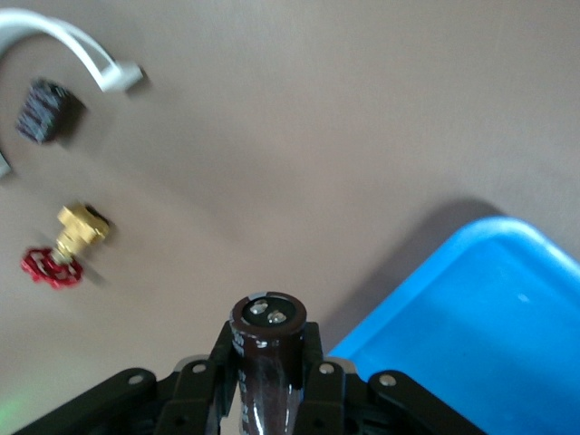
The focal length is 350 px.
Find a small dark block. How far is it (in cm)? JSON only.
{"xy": [42, 110], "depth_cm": 28.0}
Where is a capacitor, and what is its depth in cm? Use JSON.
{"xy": [266, 358], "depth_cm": 12.8}
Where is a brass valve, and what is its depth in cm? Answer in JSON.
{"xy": [68, 246], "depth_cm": 31.4}
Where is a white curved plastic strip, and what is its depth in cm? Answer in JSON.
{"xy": [78, 50], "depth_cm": 26.2}
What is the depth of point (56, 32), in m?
0.260
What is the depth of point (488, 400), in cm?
30.6
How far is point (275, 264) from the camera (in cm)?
30.9
